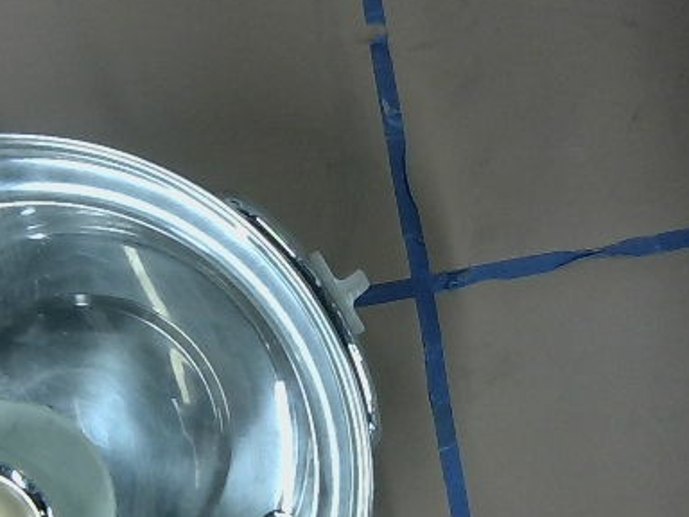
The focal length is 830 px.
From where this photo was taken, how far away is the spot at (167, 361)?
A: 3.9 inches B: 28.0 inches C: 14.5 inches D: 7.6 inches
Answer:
C: 14.5 inches
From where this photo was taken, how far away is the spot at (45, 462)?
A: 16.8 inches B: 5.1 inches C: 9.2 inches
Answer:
C: 9.2 inches
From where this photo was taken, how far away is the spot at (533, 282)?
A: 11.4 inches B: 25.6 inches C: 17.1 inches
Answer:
C: 17.1 inches
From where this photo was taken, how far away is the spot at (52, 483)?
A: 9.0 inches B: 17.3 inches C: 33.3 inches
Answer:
A: 9.0 inches
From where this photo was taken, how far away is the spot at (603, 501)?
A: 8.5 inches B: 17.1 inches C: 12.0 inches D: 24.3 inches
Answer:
B: 17.1 inches
